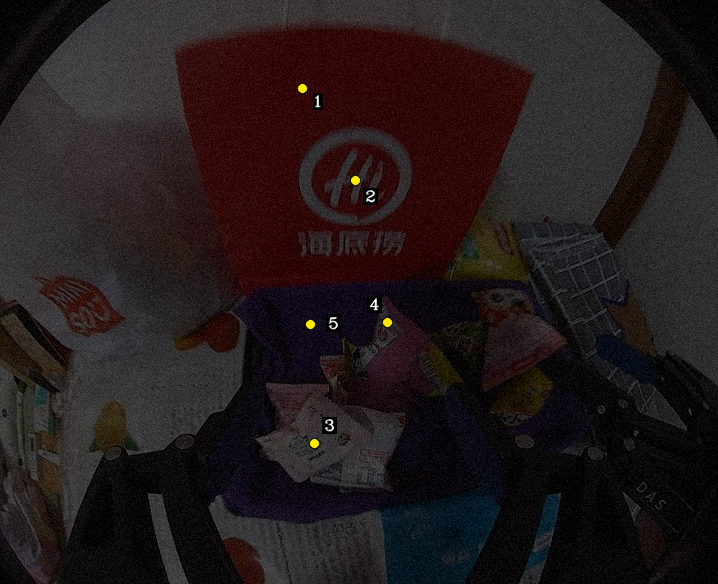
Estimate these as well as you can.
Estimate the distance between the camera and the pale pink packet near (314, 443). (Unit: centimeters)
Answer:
Approximately 17.5 centimetres.
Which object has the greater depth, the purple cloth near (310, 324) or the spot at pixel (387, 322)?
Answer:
Farther: the purple cloth near (310, 324)
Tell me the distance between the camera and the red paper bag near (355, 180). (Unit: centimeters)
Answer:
Depth: 18.7 centimetres.
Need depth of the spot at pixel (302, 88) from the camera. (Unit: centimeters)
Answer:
I'd estimate 12.1 centimetres.
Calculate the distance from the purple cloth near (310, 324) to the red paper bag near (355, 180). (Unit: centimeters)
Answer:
They're about 15.3 centimetres apart.
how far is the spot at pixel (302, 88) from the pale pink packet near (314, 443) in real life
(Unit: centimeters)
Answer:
They're about 22.9 centimetres apart.
